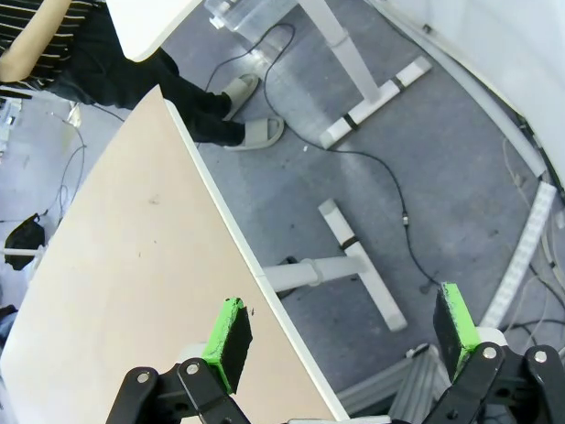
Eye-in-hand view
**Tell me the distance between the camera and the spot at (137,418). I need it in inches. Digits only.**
2.7

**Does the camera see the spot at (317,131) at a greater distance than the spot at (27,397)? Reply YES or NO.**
YES.

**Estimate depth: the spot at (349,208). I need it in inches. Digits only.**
42.7

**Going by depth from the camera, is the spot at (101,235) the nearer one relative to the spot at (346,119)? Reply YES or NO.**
YES.

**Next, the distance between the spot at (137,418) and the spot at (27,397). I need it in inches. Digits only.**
35.4

